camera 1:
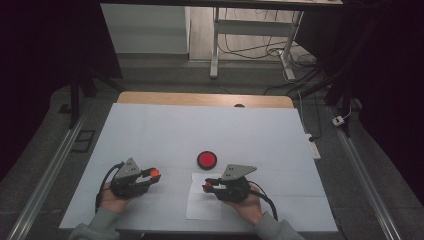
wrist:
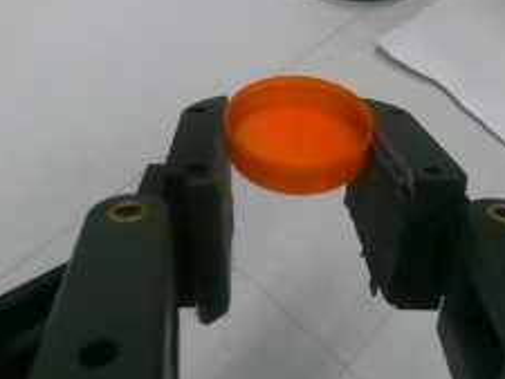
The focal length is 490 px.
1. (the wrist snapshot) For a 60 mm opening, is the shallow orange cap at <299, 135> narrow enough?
Yep
